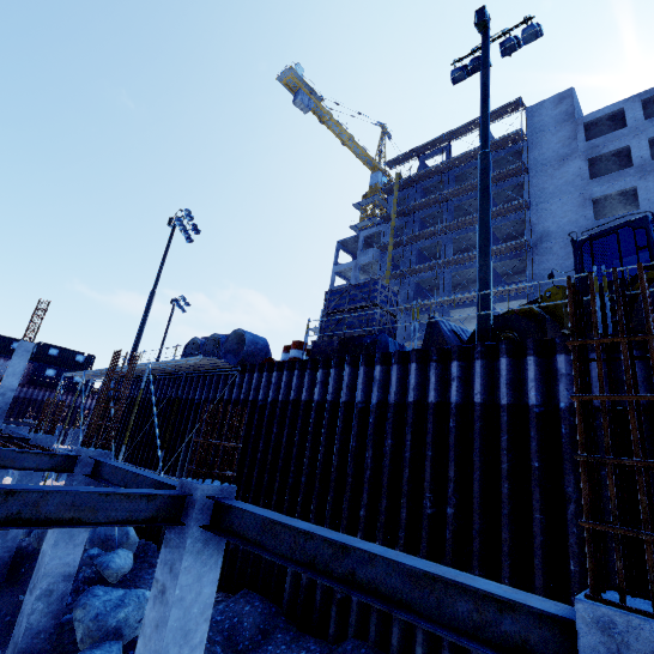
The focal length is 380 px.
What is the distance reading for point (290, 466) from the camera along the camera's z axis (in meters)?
10.6

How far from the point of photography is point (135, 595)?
843cm

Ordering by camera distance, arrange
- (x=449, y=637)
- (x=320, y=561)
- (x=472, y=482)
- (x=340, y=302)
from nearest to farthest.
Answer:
(x=449, y=637), (x=320, y=561), (x=472, y=482), (x=340, y=302)

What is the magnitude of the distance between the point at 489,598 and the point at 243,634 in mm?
7942

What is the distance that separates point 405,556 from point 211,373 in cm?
1223

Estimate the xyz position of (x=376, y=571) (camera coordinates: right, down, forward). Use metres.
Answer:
(0.45, 2.20, 3.49)

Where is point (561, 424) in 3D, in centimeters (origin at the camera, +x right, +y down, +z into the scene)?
(398, 165, 646)

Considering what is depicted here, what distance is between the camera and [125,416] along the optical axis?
19.1 meters

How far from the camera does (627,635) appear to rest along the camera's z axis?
2114 millimetres

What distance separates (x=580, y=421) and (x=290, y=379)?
31.5 ft

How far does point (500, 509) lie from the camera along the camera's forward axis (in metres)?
6.71

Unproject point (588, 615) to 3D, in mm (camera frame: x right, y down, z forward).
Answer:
(1530, 1678, 2245)

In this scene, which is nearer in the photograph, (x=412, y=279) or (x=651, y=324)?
(x=651, y=324)

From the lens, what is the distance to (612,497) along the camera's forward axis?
2.38m

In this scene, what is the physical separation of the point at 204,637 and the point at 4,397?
2022 cm

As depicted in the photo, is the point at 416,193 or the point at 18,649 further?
the point at 416,193

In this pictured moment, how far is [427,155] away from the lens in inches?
1764

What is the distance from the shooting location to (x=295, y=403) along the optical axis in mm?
11191

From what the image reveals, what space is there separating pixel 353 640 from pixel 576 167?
3775 centimetres

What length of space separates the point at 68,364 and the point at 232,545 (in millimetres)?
45754

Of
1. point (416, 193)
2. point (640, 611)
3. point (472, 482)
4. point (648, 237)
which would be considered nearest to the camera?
point (640, 611)

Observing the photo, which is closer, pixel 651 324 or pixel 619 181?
pixel 651 324

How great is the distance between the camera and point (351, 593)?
3426 mm
